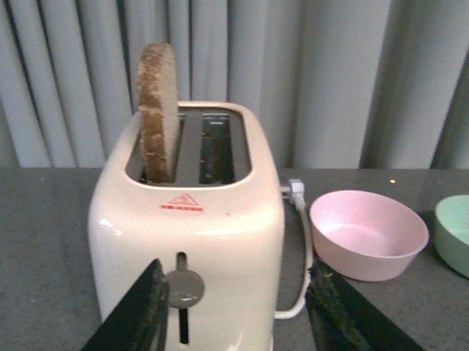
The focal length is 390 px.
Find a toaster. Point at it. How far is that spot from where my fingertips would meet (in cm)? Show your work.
Where the fingertips would meet: at (228, 264), depth ~ 10.2 cm
Toaster: at (211, 223), depth ~ 22.0 cm
Forward = object depth - fingertip depth = 22.0 - 10.2 = 11.8 cm
Right of the fingertips ~ 0.0 cm
Down from the fingertips ~ 0.2 cm
Distance = sqrt(forward**2 + right**2 + down**2) = sqrt(11.8**2 + 0.0**2 + 0.2**2) = 11.8 cm
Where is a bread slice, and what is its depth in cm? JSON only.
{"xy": [157, 65], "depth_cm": 27.2}
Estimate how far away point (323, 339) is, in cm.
8.7
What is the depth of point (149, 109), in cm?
27.5
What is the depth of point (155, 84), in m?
0.269
